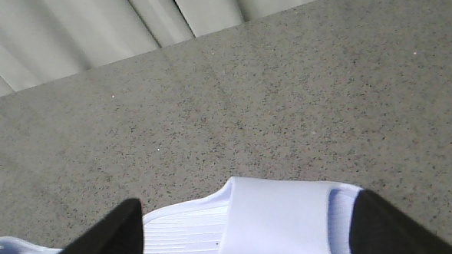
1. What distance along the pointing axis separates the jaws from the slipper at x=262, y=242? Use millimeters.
The slipper at x=262, y=242 lies ahead of the gripper tips, along the gripper axis, by 120 millimeters.
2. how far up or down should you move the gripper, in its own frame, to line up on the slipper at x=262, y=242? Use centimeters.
The TCP, moving up or down in gripper coordinates to center on the slipper at x=262, y=242, needs to go 10.4 centimeters down.
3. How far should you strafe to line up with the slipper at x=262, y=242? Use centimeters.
The TCP must translate sideways to align with the slipper at x=262, y=242, by 1.1 centimeters right.
